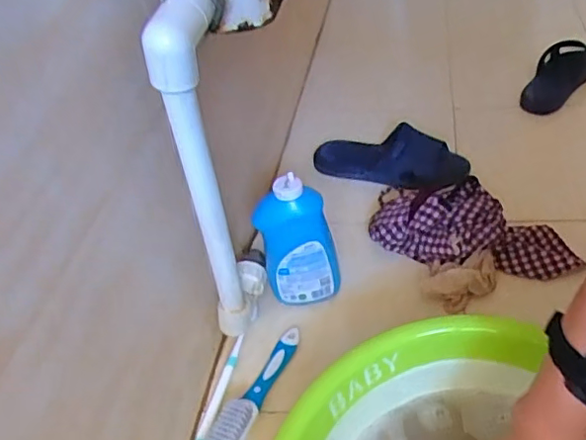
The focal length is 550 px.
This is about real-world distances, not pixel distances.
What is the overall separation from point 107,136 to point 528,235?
513 millimetres

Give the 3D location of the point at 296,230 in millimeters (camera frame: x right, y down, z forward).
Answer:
(9, 12, 640)

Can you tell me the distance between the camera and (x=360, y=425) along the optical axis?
1.818 ft

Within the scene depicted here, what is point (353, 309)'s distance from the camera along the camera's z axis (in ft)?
2.290

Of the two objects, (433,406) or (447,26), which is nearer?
(433,406)

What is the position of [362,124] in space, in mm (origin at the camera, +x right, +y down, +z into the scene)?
(134, -180, 1034)

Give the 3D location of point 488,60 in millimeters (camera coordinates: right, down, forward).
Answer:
(638, -520, 1717)

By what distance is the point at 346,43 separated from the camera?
1386mm

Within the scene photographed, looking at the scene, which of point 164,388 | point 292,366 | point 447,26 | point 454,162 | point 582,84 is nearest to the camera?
point 164,388

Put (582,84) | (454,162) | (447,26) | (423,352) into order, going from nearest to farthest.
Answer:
(423,352) → (454,162) → (582,84) → (447,26)

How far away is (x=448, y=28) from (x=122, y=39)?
4.213 feet

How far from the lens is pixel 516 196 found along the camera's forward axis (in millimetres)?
992

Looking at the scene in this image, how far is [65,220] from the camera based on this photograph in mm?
459

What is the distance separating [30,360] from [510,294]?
0.596 metres

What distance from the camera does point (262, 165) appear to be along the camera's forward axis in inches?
39.05

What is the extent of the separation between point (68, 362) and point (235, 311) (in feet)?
0.666

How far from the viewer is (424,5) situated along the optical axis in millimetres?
1538

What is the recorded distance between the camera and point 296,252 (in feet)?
2.176

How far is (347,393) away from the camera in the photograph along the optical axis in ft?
1.724

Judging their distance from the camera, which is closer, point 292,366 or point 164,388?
point 164,388

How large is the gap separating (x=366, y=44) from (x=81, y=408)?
1.202m

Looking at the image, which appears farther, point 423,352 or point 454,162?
point 454,162
